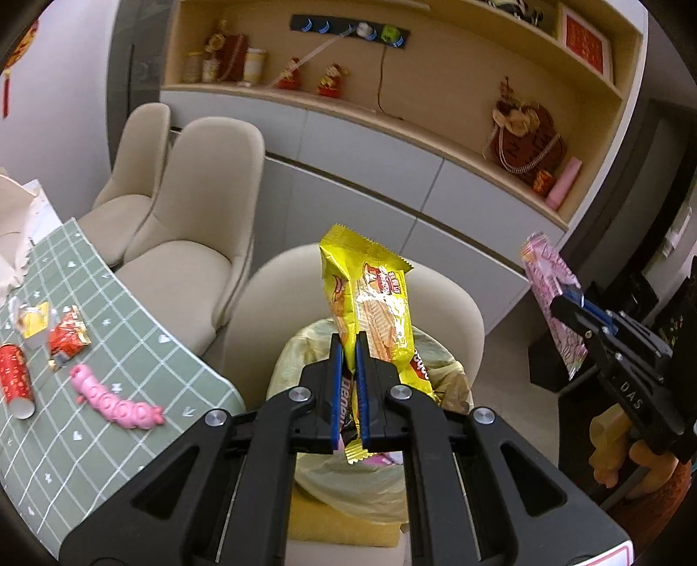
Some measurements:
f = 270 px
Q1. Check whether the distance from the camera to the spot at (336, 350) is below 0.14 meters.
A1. yes

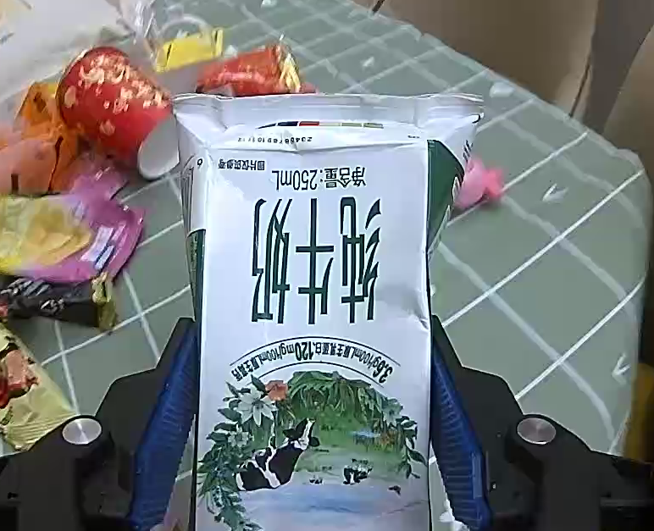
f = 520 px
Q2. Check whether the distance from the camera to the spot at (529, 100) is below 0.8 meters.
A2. yes

